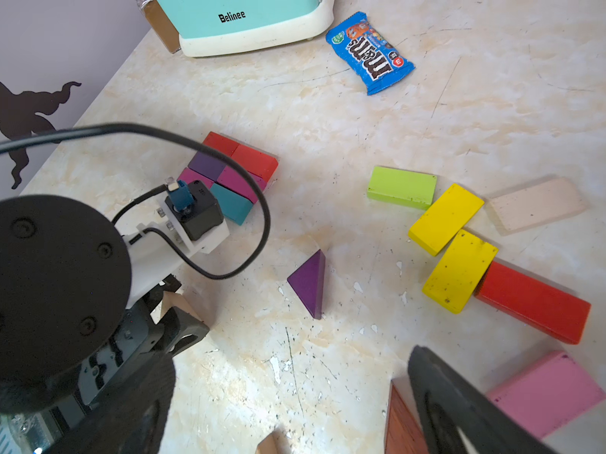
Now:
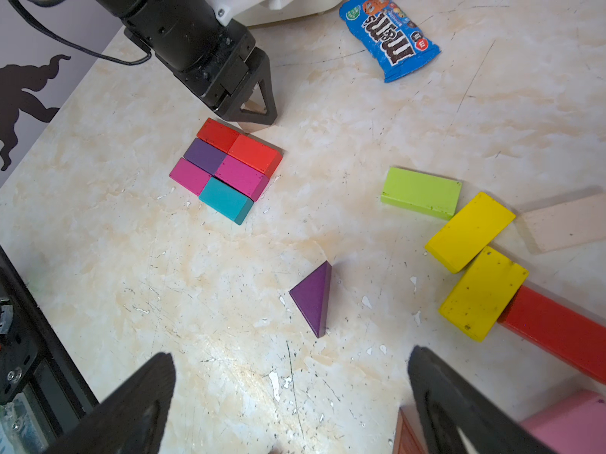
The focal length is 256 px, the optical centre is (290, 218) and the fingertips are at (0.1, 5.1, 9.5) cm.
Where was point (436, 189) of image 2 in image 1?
[415, 183]
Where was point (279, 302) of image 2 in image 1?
[278, 293]
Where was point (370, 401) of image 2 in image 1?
[364, 377]
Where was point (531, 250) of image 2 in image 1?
[500, 231]
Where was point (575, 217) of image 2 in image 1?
[534, 200]
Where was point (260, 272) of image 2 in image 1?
[260, 266]
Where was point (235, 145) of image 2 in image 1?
[236, 154]
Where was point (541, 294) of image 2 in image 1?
[511, 269]
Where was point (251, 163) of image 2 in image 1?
[250, 169]
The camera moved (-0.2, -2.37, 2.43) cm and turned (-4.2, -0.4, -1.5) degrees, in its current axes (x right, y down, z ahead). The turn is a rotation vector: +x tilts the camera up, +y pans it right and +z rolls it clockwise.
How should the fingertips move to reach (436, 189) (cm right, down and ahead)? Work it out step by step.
Match in image 1: (415, 183)
Lens distortion: small
Corrected for the turn = (415, 183) rotated by (4.2, 0.4, 1.5) degrees = (420, 167)
Disparity in y = 167 − 189 = -22 px
Pixels from centre = 167 − 218 = -51 px
Depth = (focal length × move down − pixels from centre × move ahead) ÷ disparity = (256 × (-2.37) − (-51) × 2.43) ÷ (-22) = (-606.72 − (-123.93)) ÷ (-22) = -482.79 ÷ (-22) = 21.9 cm
Right of the camera ≈ 12.5 cm
Down from the camera ≈ -2.3 cm
From the fingertips = (right, down, depth) − fingertips = (12.5, -2.3, 21.9) − (0.1, 5.1, 9.5) = (12.4, -7.4, 12.4) cm
Between the fingers? no
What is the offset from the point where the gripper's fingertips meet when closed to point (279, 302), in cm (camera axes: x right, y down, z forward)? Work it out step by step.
Match in image 1: (278, 293)
Lens distortion: small
Corrected for the turn = (278, 293) rotated by (4.2, 0.4, 1.5) degrees = (278, 273)
Disparity in y = 273 − 302 = -29 px
Pixels from centre = 273 − 218 = 55 px
Depth = (focal length × move down − pixels from centre × move ahead) ÷ disparity = (256 × (-2.37) − 55 × 2.43) ÷ (-29) = (-606.72 − 133.65) ÷ (-29) = -740.37 ÷ (-29) = 25.5 cm
Right of the camera ≈ -1.1 cm
Down from the camera ≈ 7.9 cm
From the fingertips = (right, down, depth) − fingertips = (-1.1, 7.9, 25.5) − (0.1, 5.1, 9.5) = (-1.2, 2.8, 16.0) cm
Between the fingers? no
